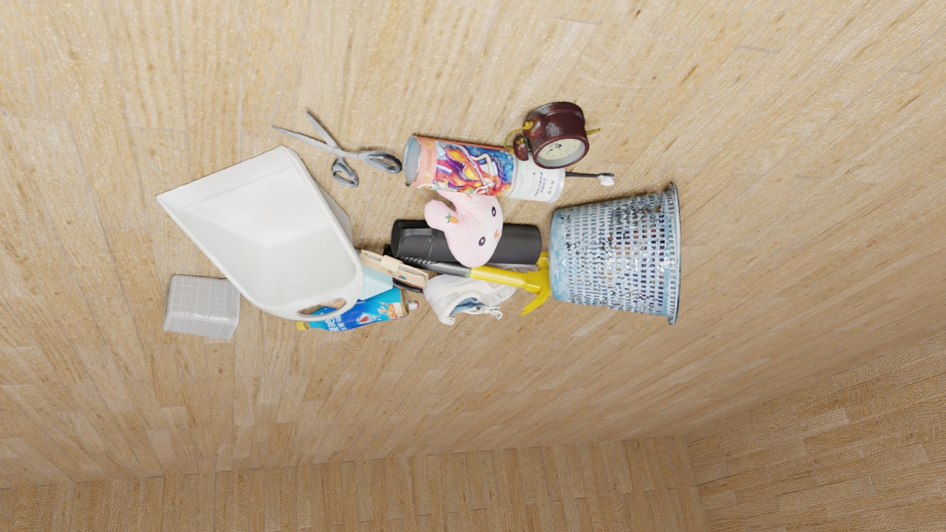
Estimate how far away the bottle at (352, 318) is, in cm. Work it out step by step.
Opposite edges: (298, 329), (404, 291)
Real size parallel to the image plane ≈ 21.8 cm
Apparent size = √((404 − 298)² + (329 − 291)²) = 113 px
Focal length ≈ 680 px
Distance from the camera = focal length × real size / apparent size = 680 × 21.8 / 113 = 131.2 cm
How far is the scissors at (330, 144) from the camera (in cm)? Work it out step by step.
Opposite edges: (273, 126), (401, 169)
Real size parallel to the image plane ≈ 17.5 cm
Apparent size = √((401 − 273)² + (169 − 126)²) = 135 px
Distance from the camera = focal length × real size / apparent size = 680 × 17.5 / 135 = 88.1 cm
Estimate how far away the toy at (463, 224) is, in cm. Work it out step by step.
Opposite edges: (424, 219), (503, 219)
Real size parallel to the image plane ≈ 11.7 cm
Apparent size = 503 − 424 = 79 px
Distance from the camera = focal length × real size / apparent size = 680 × 11.7 / 79 = 100.7 cm
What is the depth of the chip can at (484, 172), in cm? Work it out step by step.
Opposite edges: (403, 160), (565, 179)
Real size parallel to the image plane ≈ 22.2 cm
Apparent size = √((565 − 403)² + (179 − 160)²) = 163 px
Distance from the camera = focal length × real size / apparent size = 680 × 22.2 / 163 = 92.6 cm
